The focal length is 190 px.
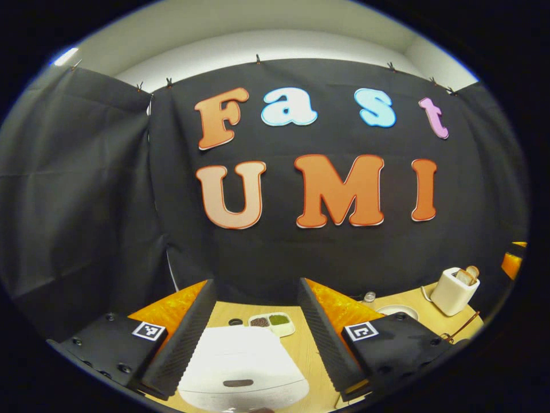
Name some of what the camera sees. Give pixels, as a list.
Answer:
- white rice cooker (239, 372)
- toaster (454, 289)

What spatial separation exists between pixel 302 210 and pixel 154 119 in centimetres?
106.9

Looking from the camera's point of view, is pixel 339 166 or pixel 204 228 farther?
pixel 204 228

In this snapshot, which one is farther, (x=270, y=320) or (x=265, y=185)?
(x=265, y=185)

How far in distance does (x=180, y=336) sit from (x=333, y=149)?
2.561ft

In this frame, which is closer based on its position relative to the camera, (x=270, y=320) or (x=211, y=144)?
(x=270, y=320)

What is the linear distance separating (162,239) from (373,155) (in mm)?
1179

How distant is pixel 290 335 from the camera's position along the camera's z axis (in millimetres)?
479

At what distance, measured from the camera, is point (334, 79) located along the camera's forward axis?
2.218 ft

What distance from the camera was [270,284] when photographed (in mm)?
800

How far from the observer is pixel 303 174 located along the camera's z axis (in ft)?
2.376

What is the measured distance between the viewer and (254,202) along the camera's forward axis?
77.9 centimetres

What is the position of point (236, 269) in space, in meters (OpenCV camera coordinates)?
(-0.186, 0.353, 0.841)

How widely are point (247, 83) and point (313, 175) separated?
0.665 m

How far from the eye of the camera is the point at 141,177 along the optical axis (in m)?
0.773

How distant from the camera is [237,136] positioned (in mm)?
784

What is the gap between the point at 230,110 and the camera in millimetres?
782

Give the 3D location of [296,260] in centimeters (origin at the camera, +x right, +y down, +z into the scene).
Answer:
(9.6, 26.4, 75.5)
